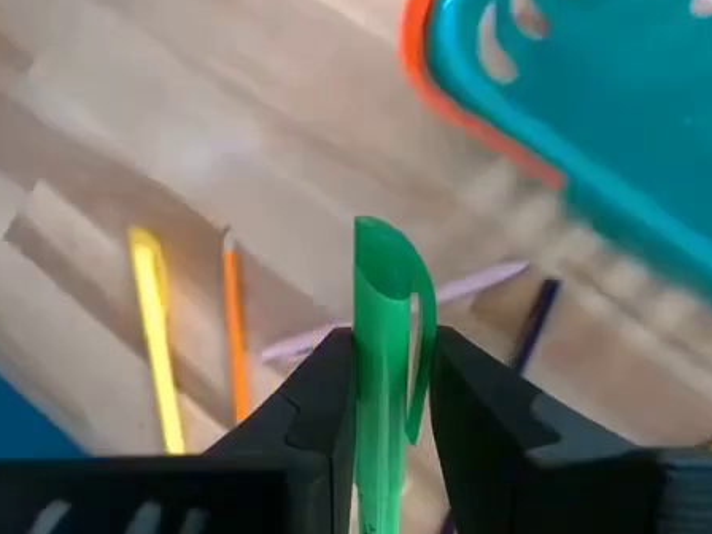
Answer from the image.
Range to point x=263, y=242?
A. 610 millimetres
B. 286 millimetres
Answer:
B. 286 millimetres
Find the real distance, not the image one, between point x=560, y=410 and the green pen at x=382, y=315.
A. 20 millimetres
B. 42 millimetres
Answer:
B. 42 millimetres
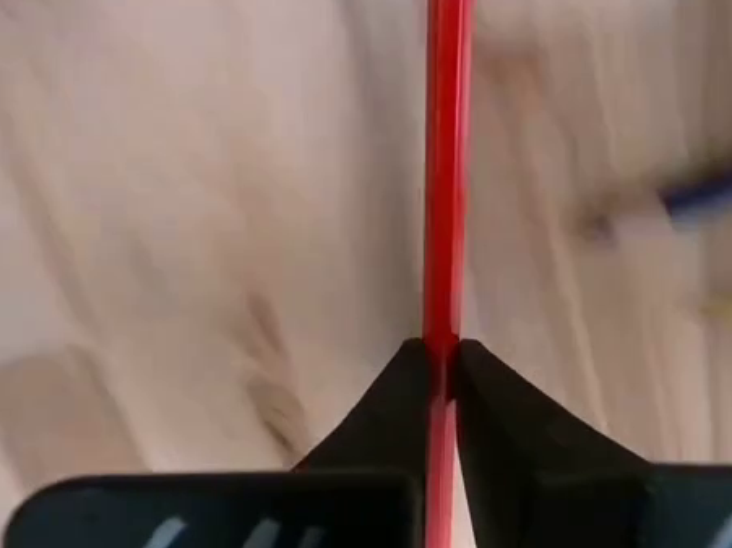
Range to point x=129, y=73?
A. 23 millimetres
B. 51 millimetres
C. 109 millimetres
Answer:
C. 109 millimetres
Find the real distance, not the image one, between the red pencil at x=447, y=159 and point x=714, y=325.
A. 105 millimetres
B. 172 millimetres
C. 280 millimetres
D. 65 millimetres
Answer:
D. 65 millimetres
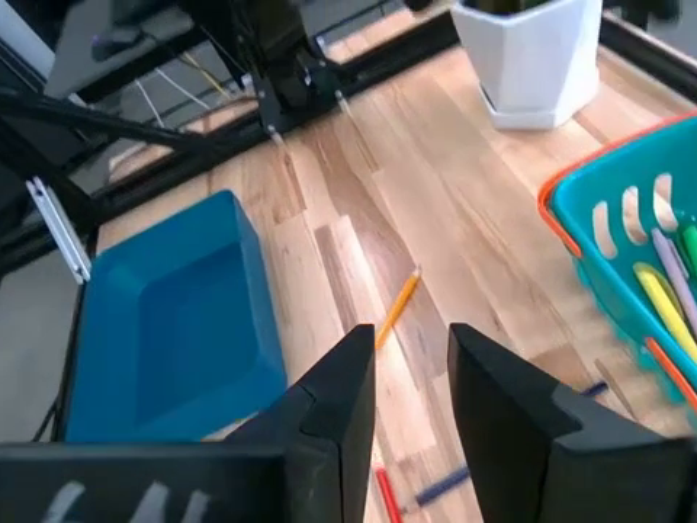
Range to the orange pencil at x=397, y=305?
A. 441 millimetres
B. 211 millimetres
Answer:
A. 441 millimetres
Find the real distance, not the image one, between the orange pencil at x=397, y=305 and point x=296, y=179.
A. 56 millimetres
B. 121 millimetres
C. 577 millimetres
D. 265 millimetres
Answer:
D. 265 millimetres
